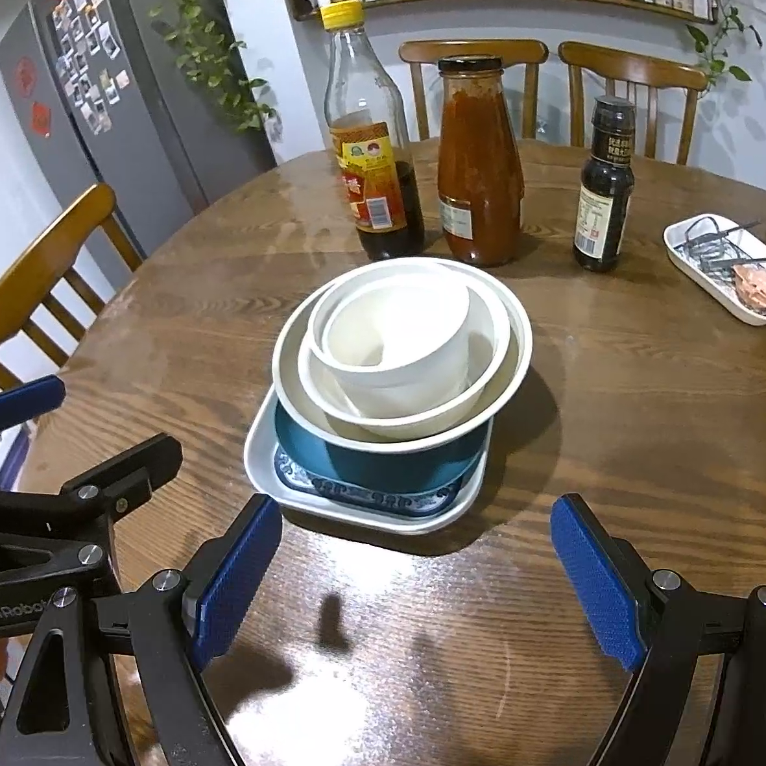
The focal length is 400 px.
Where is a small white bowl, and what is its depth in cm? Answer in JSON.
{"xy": [394, 336], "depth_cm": 23.0}
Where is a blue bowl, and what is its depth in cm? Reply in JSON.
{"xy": [408, 474], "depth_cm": 21.5}
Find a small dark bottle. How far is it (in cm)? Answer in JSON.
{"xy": [606, 178], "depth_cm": 25.5}
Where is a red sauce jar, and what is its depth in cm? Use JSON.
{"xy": [480, 167], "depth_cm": 26.9}
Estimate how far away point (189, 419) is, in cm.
29.3
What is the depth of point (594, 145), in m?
0.24
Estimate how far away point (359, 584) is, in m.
0.20
